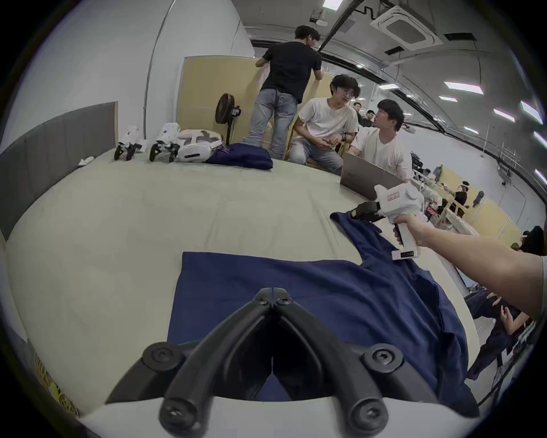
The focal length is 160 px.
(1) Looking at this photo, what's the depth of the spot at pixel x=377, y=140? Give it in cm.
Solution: 102
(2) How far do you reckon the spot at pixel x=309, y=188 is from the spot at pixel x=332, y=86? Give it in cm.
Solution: 105
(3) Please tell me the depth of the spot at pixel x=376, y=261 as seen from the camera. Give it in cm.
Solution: 34
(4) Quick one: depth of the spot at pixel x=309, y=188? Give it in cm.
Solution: 65
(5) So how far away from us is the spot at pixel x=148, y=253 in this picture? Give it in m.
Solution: 0.25
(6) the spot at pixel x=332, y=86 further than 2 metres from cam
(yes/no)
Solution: no
